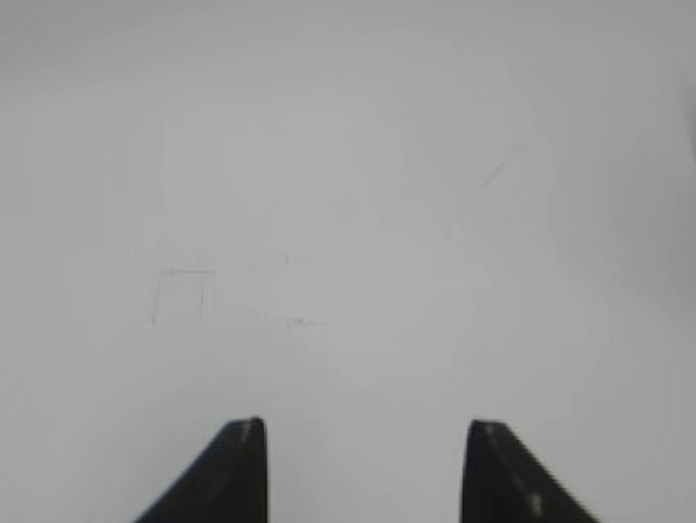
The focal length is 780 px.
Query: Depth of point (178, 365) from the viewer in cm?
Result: That's 33.1 cm.
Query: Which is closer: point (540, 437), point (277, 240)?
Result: Point (540, 437) is closer to the camera.
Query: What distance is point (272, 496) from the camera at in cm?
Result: It's roughly 29.3 cm from the lens.
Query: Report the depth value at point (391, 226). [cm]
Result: 38.8 cm from the camera.
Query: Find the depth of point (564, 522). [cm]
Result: Depth: 8.8 cm.
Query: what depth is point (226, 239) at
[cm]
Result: That's 38.0 cm.
